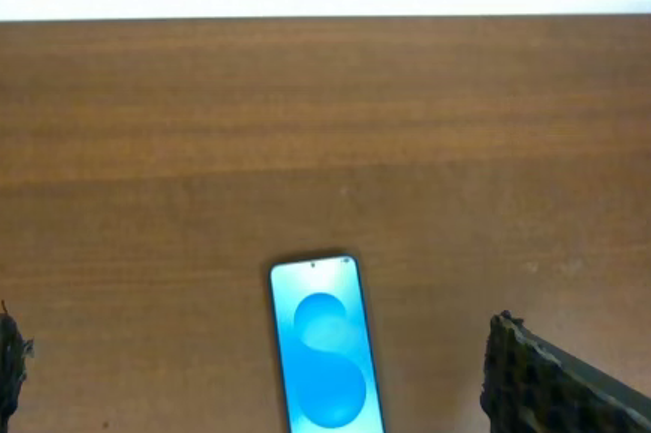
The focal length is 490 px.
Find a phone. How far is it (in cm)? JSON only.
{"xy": [333, 409], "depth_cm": 38.2}
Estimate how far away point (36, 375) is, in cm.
37.1
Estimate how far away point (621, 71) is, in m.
0.496
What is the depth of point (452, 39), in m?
0.482
